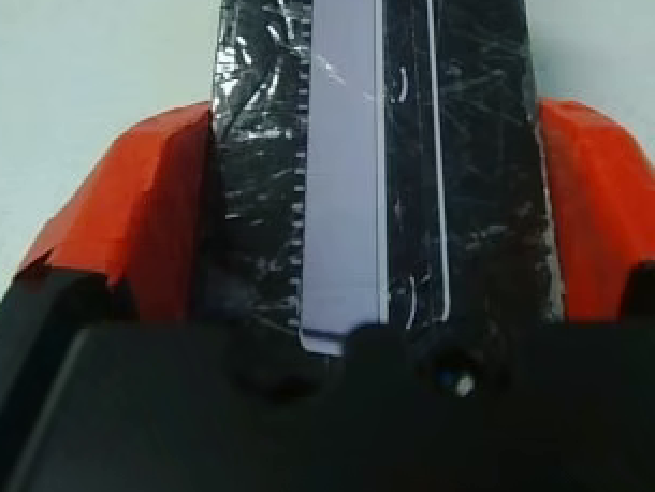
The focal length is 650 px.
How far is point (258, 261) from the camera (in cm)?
10.7
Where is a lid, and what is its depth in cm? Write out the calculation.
Pixel: (374, 102)
Edge pixels: (213, 105), (535, 100)
Size in the image = √((535 − 213)² + (105 − 100)²) = 322 px
Real size ≈ 5.9 cm
Depth = focal length × real size / size in the image = 650 × 5.9 / 322 = 11.9 cm
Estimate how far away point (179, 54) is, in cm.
15.5
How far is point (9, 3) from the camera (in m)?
0.17
